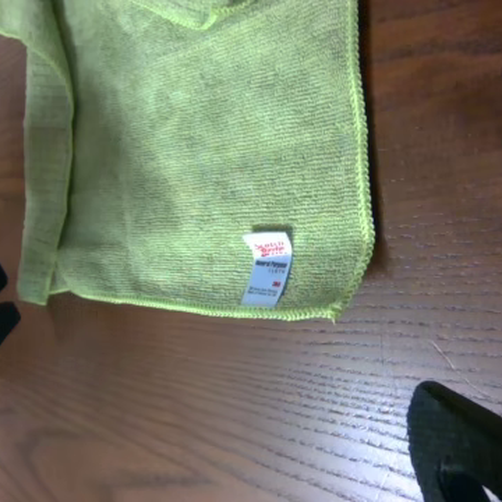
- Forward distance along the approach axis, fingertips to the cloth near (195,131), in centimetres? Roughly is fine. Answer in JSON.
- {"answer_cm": 17}
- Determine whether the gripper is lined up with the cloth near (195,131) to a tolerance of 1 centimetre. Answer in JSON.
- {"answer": false}
